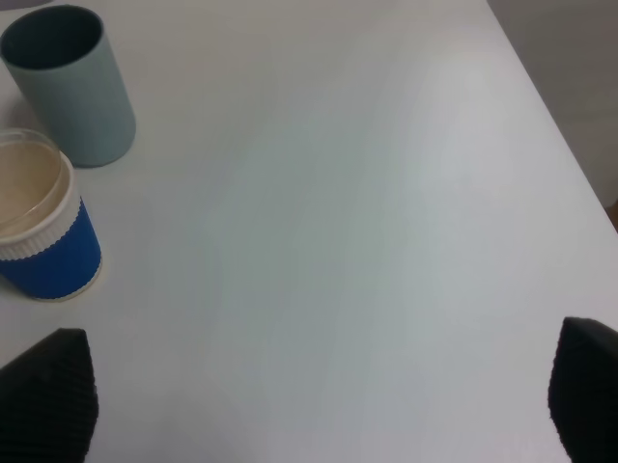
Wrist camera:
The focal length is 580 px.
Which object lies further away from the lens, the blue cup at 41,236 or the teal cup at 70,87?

teal cup

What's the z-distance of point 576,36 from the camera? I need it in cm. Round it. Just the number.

80

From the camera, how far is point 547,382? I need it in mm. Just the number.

340

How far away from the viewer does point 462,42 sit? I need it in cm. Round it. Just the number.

54

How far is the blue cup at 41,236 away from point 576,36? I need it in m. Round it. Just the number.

0.75

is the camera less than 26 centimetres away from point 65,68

No

